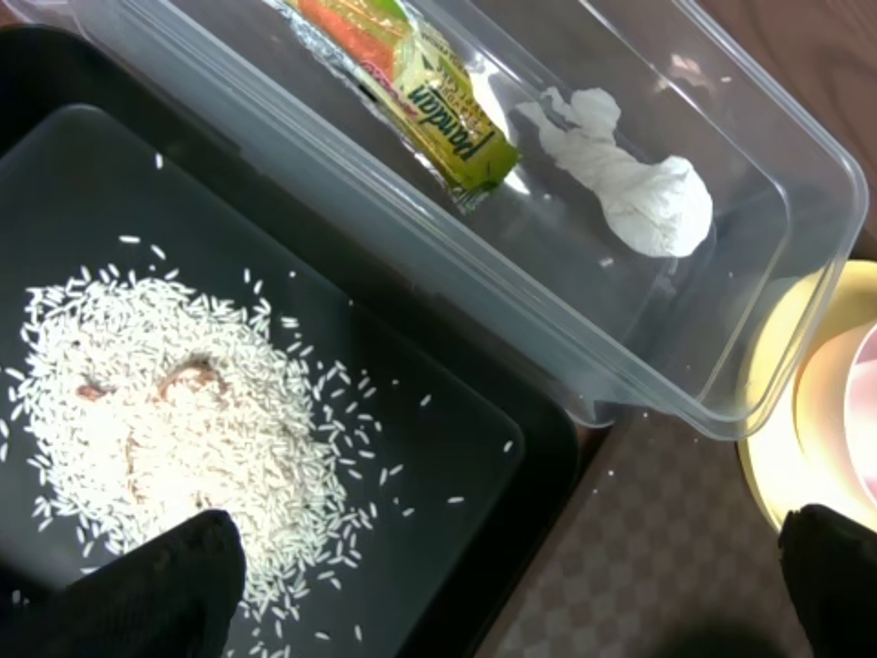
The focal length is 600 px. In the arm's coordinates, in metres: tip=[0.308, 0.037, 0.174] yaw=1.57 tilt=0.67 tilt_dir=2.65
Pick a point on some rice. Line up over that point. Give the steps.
Rice: pixel (159, 439)
Going straight down, the gripper lands at: (365, 453)
Gap right in the image ≈ -0.080 m
Gap up in the image ≈ 0.007 m
Image right, in the arm's axes = (cos(yaw), sin(yaw)) = (cos(1.57), sin(1.57)) = (0.001, 1.000)
Image up, in the arm's axes = (-sin(yaw), cos(yaw)) = (-1.000, 0.001)
Move = gap right × image right + gap up × image up = -0.080 × (0.001, 1.000) + 0.007 × (-1.000, 0.001) = (-0.007, -0.080) m
New position = tip + move = (0.308, 0.037) + (-0.007, -0.080) = (0.301, -0.043) m
Length of the move = √((-0.007)² + (-0.080)²) = 0.080 m
Lined up to begin with (within 0.02 m)? 0.080 ≥ 0.02, so no
